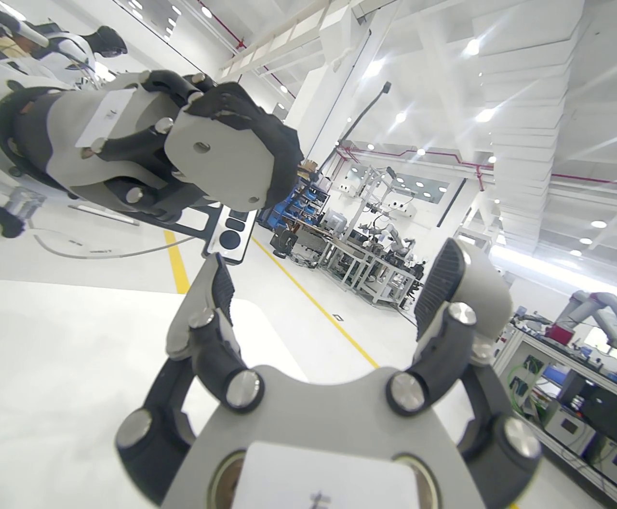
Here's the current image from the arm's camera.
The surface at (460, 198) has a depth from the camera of 236.5in.
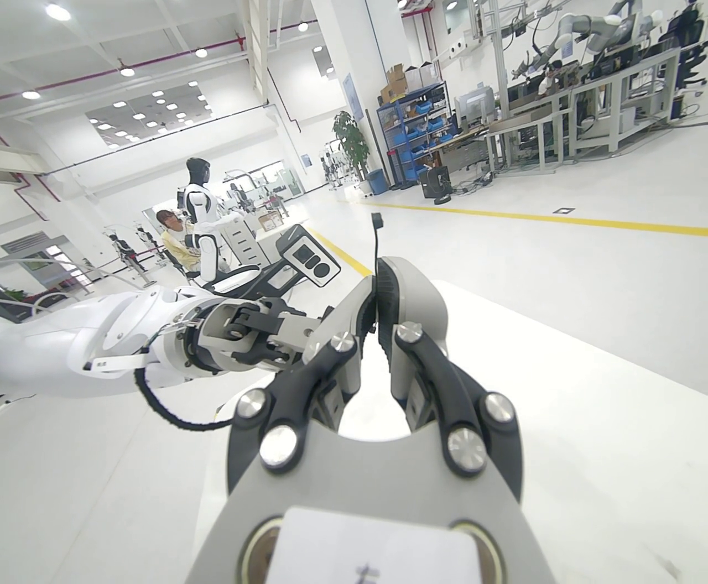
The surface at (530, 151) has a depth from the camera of 138.0in.
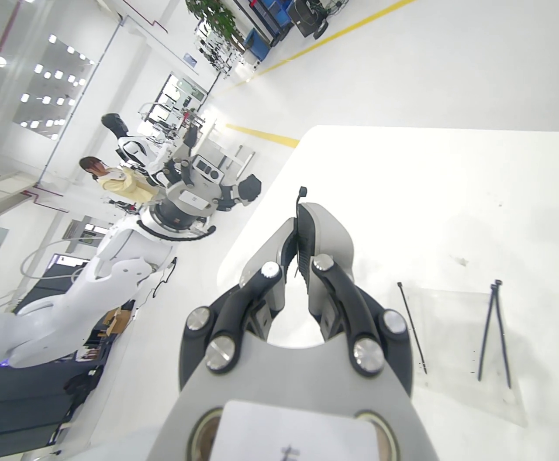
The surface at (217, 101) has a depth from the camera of 211.5in.
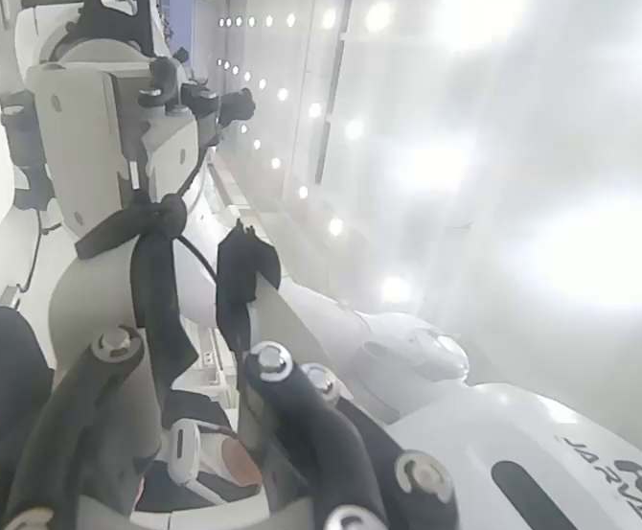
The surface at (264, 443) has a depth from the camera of 3.3in.
